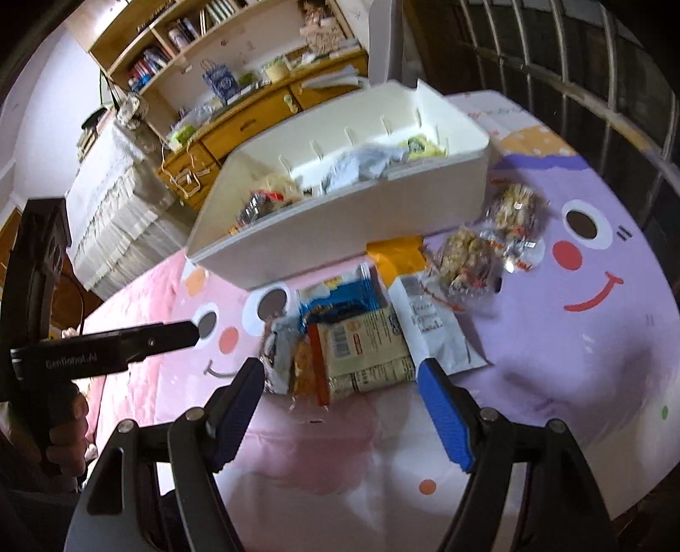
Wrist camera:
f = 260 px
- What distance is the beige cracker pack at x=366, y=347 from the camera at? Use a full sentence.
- Along the camera's viewing axis, the beige cracker pack at x=366, y=347 is 19.5 centimetres out.
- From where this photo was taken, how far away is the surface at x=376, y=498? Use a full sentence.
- From the viewpoint of this photo, the surface at x=376, y=498 is 14.9 centimetres away.
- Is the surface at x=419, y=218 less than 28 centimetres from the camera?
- Yes.
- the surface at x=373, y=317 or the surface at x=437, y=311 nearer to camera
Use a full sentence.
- Of the two, the surface at x=373, y=317 and the surface at x=437, y=311, the one nearest the camera is the surface at x=437, y=311.
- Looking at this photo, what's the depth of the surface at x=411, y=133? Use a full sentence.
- The distance from the camera to the surface at x=411, y=133 is 33.9 centimetres.
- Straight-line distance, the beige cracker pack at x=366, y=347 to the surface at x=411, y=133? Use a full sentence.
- The Euclidean distance from the beige cracker pack at x=366, y=347 to the surface at x=411, y=133 measures 33.4 centimetres.
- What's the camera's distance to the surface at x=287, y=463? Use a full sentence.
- Seen from the camera, the surface at x=287, y=463 lies at a depth of 18.8 centimetres.
